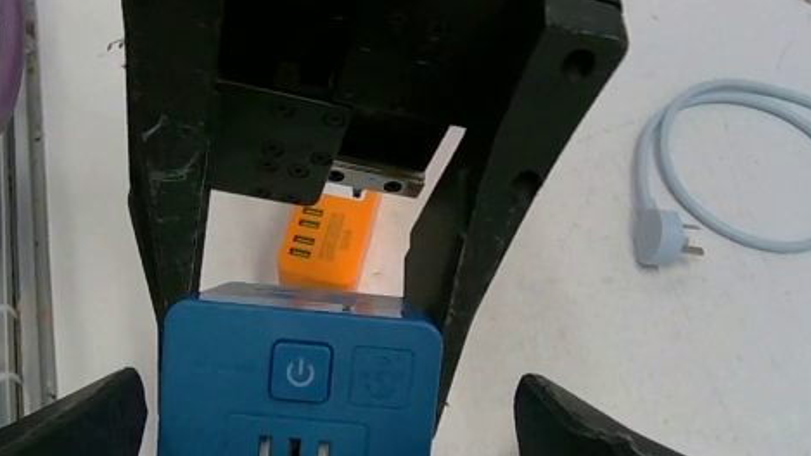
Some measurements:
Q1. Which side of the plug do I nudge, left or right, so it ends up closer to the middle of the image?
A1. right

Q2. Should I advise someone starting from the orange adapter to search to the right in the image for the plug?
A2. yes

